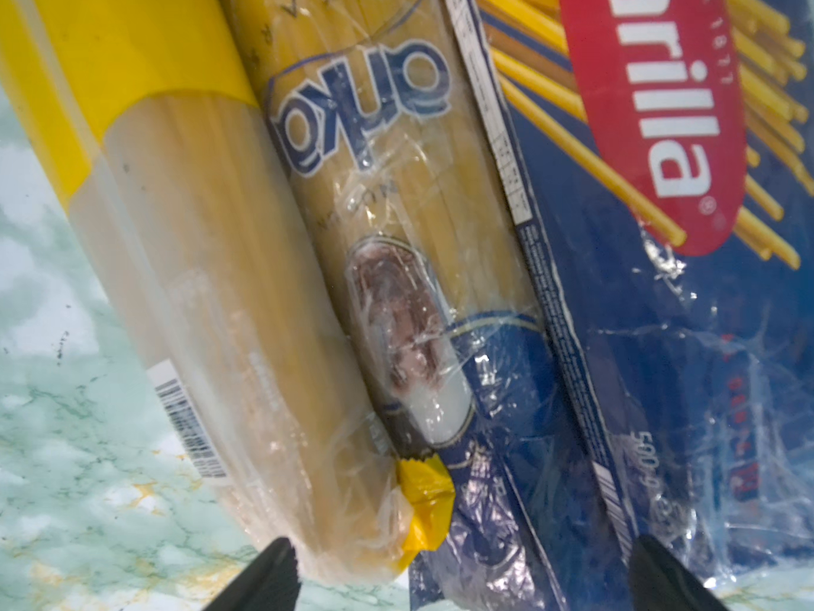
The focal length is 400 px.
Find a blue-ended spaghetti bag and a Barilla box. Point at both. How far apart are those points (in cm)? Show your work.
Blue-ended spaghetti bag: at (348, 53), depth ≈ 9.2 cm
Barilla box: at (652, 93), depth ≈ 8.0 cm
Difference in the image plane ≈ 6.7 cm
Depth difference = 9.2 − 8.0 = 1.2 cm
Total distance = √(difference in the image plane² + depth difference²) = √(6.7² + 1.2²) = 6.8 cm
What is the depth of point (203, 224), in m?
0.087
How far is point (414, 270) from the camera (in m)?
0.101
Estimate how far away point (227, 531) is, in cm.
16.8
